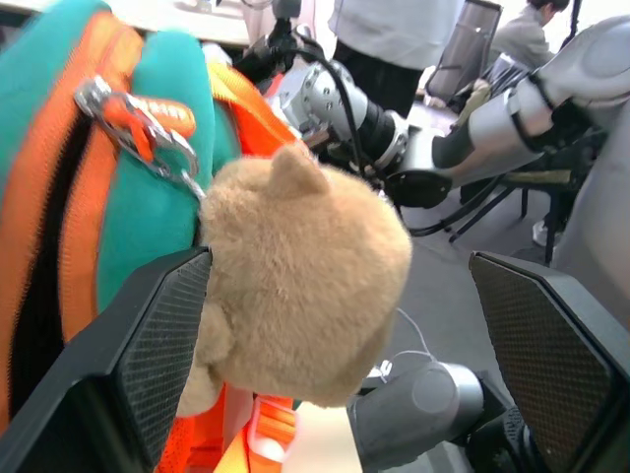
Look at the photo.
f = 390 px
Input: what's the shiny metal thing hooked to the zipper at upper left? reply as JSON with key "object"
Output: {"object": "metal clasp"}
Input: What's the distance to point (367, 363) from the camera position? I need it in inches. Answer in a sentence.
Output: It's about 5 inches away.
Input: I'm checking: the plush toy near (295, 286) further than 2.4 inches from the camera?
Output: Yes.
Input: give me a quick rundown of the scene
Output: A tan plush toy hangs in front of a teal and orange bag, between two dark textured gripper fingers. Behind it are silver and black robot arms with cables over a grey floor. A couple of people and some chairs are visible in the background.
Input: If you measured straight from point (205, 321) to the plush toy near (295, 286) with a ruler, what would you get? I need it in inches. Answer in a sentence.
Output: My estimate is 1 inch.
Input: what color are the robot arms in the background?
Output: silver-grey and black
